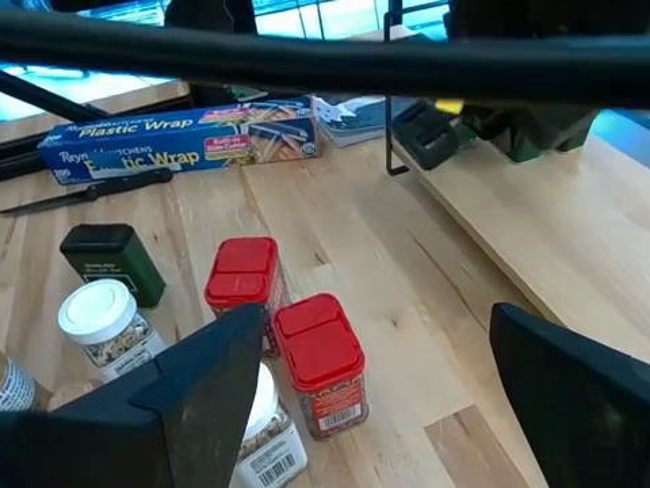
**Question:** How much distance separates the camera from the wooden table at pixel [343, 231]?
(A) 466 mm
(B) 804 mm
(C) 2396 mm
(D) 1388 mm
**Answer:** A

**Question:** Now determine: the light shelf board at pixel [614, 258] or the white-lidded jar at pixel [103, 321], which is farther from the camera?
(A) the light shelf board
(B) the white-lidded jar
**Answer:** A

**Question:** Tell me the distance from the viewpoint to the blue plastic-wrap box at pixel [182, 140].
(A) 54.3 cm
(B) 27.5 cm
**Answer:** A

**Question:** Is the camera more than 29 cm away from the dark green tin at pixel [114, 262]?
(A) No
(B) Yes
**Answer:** B

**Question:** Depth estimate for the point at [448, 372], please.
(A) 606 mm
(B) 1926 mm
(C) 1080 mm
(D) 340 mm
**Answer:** D

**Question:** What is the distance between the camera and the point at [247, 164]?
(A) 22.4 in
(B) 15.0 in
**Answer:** A

